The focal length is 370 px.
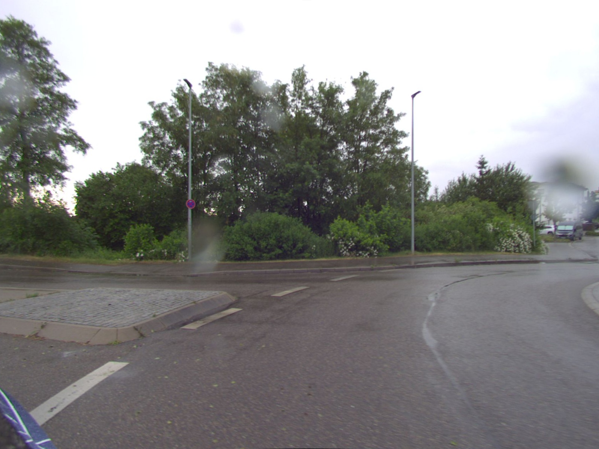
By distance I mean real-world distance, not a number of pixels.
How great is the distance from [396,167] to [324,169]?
451 cm

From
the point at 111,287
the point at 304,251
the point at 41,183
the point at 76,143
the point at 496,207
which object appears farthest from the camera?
the point at 496,207

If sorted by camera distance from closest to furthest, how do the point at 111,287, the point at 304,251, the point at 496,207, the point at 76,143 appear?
the point at 111,287 < the point at 304,251 < the point at 76,143 < the point at 496,207

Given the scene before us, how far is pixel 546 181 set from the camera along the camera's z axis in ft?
231

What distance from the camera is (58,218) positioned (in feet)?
57.6

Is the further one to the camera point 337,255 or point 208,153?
point 208,153

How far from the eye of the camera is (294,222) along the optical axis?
59.2ft

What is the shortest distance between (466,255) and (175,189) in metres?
19.3

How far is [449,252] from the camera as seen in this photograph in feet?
64.5

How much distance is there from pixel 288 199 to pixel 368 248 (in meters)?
5.15

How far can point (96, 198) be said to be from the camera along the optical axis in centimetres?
2247

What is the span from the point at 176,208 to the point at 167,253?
583 centimetres

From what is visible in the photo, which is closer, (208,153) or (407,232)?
(407,232)

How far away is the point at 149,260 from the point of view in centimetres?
1793

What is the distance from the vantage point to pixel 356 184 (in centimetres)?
2095

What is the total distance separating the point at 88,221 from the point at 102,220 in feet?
2.63

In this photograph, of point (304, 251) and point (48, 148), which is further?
point (48, 148)

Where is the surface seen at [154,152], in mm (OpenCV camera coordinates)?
(-8063, -3913, 21046)

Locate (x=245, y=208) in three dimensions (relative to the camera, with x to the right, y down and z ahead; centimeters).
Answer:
(-325, -96, 2288)

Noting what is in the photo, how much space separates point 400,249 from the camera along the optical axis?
1965 cm

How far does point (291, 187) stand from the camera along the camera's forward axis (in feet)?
70.2

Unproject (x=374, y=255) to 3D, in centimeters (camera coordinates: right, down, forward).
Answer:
(357, 145, 1772)

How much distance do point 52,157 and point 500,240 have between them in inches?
1074
